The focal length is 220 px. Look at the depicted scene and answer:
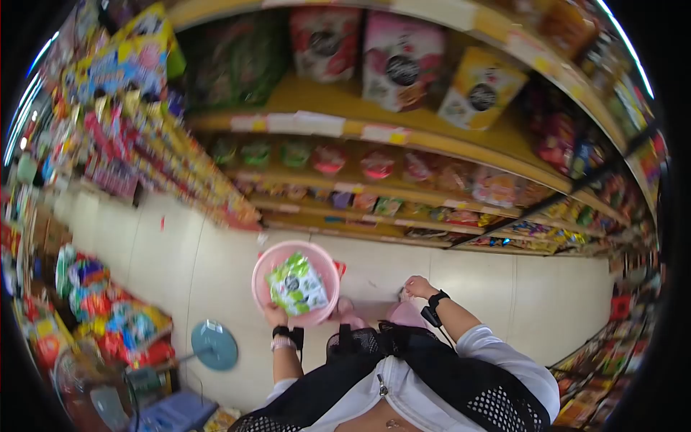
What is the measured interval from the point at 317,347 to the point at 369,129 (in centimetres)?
77.1

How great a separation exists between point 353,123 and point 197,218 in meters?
1.354

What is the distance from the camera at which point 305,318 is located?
2.515 ft

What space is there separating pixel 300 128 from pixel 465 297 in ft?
4.686

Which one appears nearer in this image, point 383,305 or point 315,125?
point 315,125

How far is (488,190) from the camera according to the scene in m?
0.595

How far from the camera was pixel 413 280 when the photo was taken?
626 millimetres

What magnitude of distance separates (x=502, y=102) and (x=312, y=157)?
0.493 m

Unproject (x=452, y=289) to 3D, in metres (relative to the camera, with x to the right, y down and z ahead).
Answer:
(0.751, 0.495, 1.259)

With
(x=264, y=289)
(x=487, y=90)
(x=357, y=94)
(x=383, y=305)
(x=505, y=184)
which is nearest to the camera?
(x=487, y=90)

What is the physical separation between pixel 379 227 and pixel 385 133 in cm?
81.6

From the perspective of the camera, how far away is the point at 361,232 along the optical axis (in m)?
1.222

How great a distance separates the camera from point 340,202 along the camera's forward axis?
2.916 feet

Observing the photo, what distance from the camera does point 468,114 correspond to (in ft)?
1.192

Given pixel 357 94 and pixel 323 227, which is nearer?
pixel 357 94

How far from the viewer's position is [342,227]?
1.209 meters

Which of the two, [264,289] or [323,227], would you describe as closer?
[264,289]

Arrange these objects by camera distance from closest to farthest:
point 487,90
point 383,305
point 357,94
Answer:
point 487,90
point 357,94
point 383,305

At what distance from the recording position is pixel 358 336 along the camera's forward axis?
502mm

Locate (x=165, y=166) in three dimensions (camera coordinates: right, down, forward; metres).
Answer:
(-0.386, -0.105, 0.377)

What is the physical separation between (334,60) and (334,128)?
0.509 ft

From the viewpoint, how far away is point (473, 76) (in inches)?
11.20

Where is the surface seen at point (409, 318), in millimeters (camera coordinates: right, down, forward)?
(239, 348, 650)
